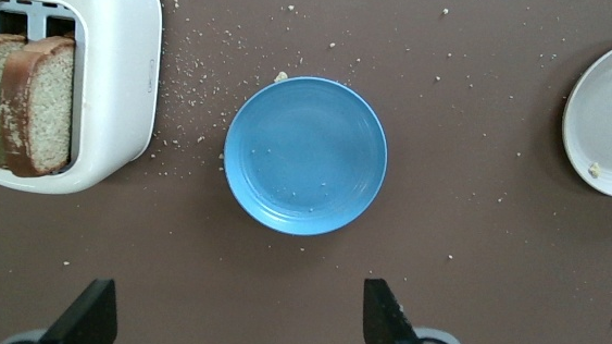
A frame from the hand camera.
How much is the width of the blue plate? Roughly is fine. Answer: About 20 centimetres.
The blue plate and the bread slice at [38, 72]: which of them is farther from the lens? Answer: The blue plate.
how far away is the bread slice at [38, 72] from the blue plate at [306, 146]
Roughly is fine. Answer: About 32 centimetres.
